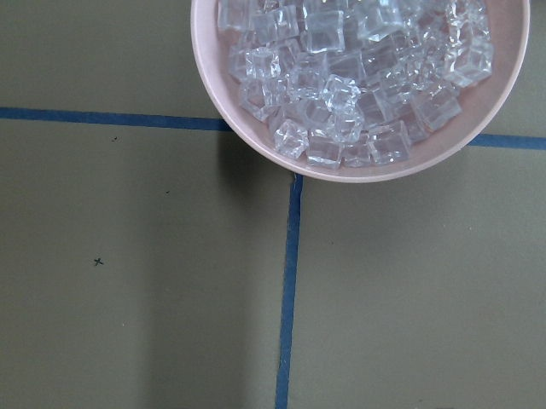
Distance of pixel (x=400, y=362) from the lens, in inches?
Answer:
Depth: 13.1 in.
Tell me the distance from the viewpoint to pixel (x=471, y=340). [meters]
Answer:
About 0.329 m.
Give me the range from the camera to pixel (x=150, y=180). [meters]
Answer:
Its depth is about 0.344 m.
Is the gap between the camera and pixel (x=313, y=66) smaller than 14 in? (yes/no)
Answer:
yes
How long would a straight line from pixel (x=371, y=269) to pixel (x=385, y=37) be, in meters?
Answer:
It comes to 0.182 m.
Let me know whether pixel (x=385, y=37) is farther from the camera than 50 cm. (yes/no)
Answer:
no
